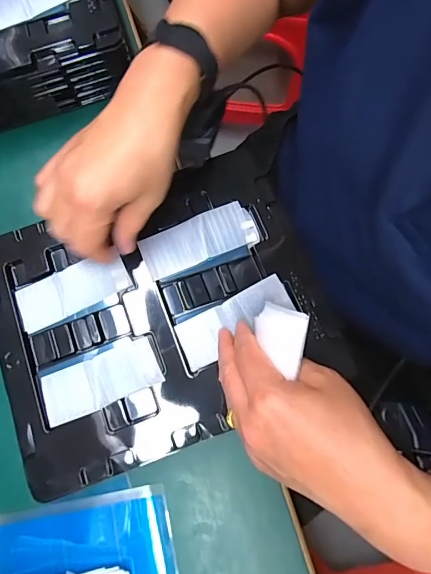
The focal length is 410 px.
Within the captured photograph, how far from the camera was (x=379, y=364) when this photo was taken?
45.5 cm

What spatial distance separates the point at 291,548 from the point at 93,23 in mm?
470

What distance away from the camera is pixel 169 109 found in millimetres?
250

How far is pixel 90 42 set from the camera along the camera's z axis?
324 mm

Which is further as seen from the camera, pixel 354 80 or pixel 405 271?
pixel 405 271

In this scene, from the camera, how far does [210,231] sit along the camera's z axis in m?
0.36

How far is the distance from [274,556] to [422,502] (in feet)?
0.50

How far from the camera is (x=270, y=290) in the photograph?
35.9cm

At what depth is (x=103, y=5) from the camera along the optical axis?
340mm

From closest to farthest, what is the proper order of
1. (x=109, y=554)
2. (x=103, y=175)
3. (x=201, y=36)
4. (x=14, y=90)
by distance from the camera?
(x=103, y=175) < (x=201, y=36) < (x=14, y=90) < (x=109, y=554)

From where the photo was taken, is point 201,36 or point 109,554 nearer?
point 201,36

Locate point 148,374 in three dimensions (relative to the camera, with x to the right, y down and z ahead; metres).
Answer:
(-0.057, 0.068, 0.343)

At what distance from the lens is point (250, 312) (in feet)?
1.17

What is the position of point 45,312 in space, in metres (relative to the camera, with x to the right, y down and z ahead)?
(-0.149, 0.020, 0.345)

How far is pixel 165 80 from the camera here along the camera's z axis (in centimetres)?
24.8

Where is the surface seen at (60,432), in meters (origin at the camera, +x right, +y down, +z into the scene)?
(-0.125, 0.112, 0.334)

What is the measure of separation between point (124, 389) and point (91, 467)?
6.2 centimetres

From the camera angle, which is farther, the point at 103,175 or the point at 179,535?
the point at 179,535

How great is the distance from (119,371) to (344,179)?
22.8cm

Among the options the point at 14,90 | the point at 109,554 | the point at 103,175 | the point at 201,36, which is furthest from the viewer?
the point at 109,554

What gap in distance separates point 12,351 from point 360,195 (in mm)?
297

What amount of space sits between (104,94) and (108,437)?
0.33m

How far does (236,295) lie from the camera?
13.85 inches
